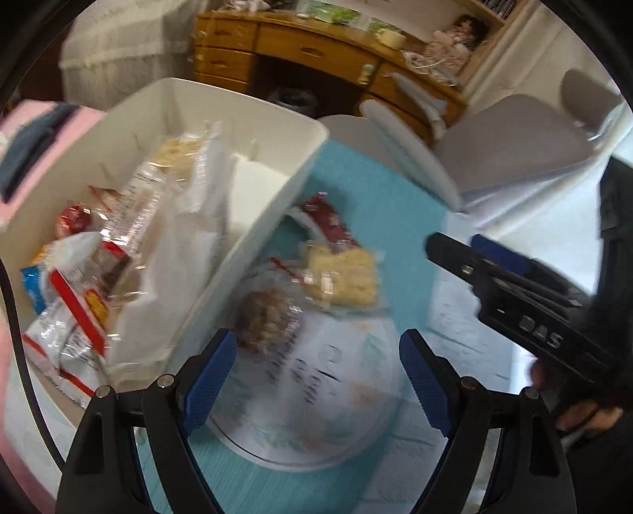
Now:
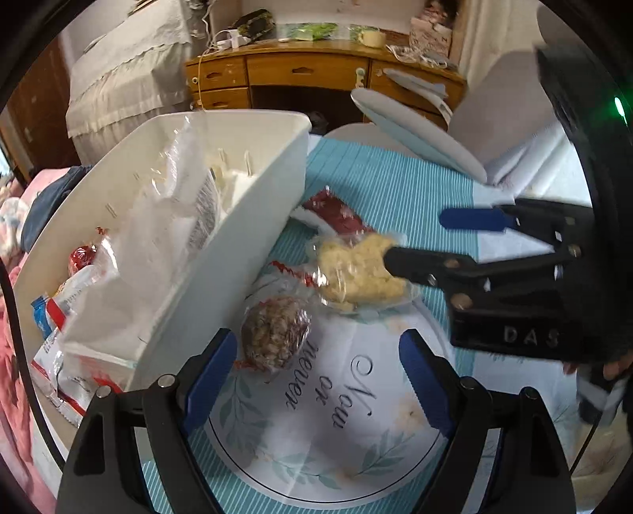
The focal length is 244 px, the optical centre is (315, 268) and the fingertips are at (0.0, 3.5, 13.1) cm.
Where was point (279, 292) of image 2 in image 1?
[270, 283]
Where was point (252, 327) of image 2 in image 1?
[248, 314]
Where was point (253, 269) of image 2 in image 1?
[251, 260]
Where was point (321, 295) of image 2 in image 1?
[306, 292]
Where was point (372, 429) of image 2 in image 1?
[334, 407]
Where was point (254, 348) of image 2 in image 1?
[249, 332]
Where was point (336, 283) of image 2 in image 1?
[320, 285]
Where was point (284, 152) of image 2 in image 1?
[303, 165]
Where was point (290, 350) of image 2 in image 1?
[280, 337]
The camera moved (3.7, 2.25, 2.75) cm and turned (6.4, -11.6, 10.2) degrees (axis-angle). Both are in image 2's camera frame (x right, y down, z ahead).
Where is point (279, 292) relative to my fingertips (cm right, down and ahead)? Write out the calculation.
In image 1: (270, 283)
Lens distortion: small
With the camera's turn undone = (270, 283) rotated by (-6.4, 11.6, -10.2) degrees = (325, 314)
Disparity in x = 325 − 279 = 46 px
Pixels from centre = 325 − 315 = 10 px
Depth = (focal length × move right − pixels from centre × move ahead) ÷ disparity = (244 × 3.7 − 10 × 2.75) ÷ 46 = (902.8 − 27.5) ÷ 46 = 875.3 ÷ 46 = 19.0 cm
Right of the camera = (x − centre x) × depth ÷ focal length = (279 − 315) × 19.0 ÷ 244 = -2.8 cm
Down from the camera = (y − centre y) × depth ÷ focal length = (292 − 268) × 19.0 ÷ 244 = 1.9 cm
From the fingertips = (right, down, depth) − fingertips = (-2.8, 1.9, 19.0) − (0.0, 3.5, 13.1) = (-2.8, -1.6, 5.9) cm
Between the fingers? no
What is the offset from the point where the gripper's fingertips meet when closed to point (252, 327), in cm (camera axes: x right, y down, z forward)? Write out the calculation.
In image 1: (248, 314)
Lens distortion: small
With the camera's turn undone = (248, 314) rotated by (-6.4, 11.6, -10.2) degrees = (309, 348)
Disparity in x = 309 − 252 = 57 px
Pixels from centre = 309 − 315 = -6 px
Depth = (focal length × move right − pixels from centre × move ahead) ÷ disparity = (244 × 3.7 − (-6) × 2.75) ÷ 57 = (902.8 − (-16.5)) ÷ 57 = 919.3 ÷ 57 = 16.1 cm
Right of the camera ≈ -4.3 cm
Down from the camera ≈ 4.1 cm
From the fingertips = (right, down, depth) − fingertips = (-4.3, 4.1, 16.1) − (0.0, 3.5, 13.1) = (-4.3, 0.6, 3.0) cm
Between the fingers? no
